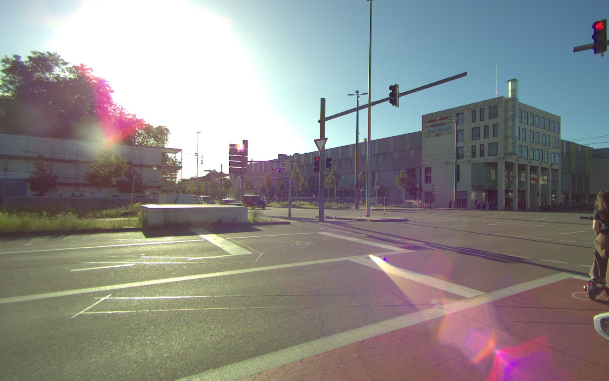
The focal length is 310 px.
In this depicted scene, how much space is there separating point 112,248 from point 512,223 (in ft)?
59.2

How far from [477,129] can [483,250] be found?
6424 cm

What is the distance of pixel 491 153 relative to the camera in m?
61.3

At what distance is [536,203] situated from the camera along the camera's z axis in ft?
206

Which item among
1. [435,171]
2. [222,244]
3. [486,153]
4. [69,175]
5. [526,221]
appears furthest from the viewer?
[435,171]

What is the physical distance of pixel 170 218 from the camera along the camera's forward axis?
39.5 ft

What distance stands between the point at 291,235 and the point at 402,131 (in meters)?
74.3

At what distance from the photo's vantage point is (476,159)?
63578 millimetres

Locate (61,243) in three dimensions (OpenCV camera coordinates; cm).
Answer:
(-624, 124, 793)

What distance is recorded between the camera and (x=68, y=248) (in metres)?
7.35

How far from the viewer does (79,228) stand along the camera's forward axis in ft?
33.8

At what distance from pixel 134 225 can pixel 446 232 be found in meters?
11.6

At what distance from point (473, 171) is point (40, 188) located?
70.3 metres

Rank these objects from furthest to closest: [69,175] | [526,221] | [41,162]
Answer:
[69,175], [41,162], [526,221]

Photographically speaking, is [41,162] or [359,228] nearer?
[359,228]

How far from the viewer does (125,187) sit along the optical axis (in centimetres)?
4006

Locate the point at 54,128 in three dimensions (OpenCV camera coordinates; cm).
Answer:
(-3556, -868, 4404)

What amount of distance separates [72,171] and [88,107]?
39.2 feet

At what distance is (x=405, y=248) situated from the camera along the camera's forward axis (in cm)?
835

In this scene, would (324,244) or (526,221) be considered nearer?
(324,244)

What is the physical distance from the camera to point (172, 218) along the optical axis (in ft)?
39.6

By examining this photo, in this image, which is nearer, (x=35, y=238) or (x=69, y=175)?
(x=35, y=238)

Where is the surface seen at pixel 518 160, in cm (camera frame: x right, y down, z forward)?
(4328, -643, 6389)
